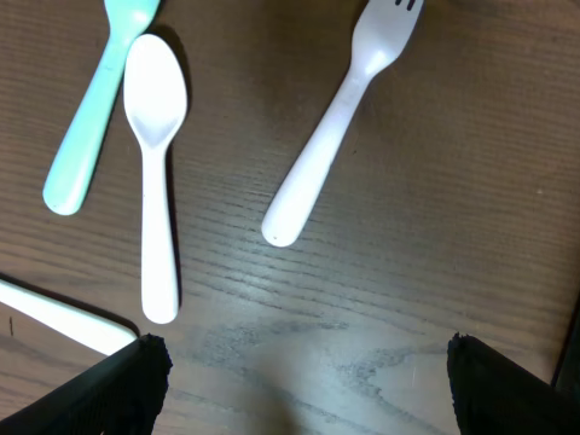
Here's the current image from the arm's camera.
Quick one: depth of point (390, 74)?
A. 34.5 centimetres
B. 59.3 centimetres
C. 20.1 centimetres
C.
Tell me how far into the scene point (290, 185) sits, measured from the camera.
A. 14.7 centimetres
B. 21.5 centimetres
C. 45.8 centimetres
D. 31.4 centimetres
B.
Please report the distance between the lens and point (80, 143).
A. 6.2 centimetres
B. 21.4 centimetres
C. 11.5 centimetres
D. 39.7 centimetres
B.
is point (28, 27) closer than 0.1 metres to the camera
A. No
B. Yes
A.
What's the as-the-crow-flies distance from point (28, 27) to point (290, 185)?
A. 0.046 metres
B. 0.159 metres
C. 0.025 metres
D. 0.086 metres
B.
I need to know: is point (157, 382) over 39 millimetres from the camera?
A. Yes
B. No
A.
